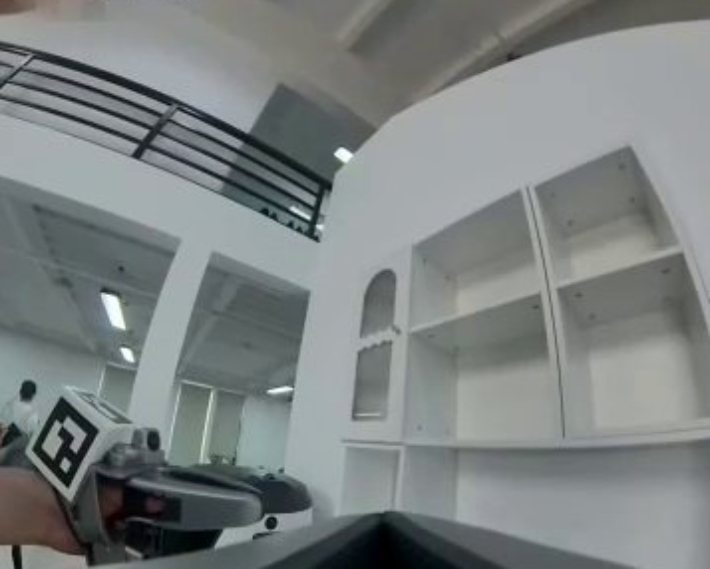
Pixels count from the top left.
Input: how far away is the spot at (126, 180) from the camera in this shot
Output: about 1933 millimeters
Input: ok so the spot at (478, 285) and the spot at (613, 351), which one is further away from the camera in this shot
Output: the spot at (478, 285)
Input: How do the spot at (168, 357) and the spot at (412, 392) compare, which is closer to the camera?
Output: the spot at (412, 392)
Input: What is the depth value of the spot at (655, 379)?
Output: about 476 millimeters
